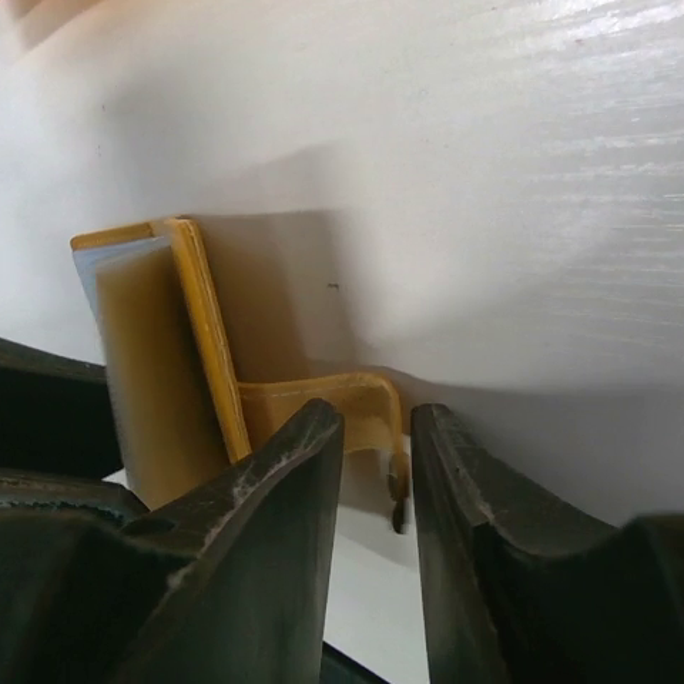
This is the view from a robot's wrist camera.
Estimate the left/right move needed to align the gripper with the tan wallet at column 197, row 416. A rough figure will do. It comes to 2 in left.
